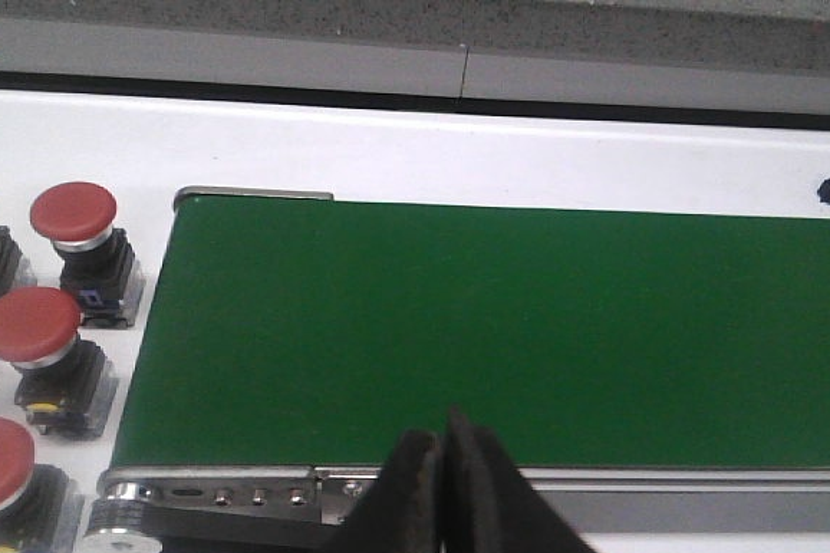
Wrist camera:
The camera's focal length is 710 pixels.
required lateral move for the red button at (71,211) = Left.
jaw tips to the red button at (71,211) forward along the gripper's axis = 0.243 m.
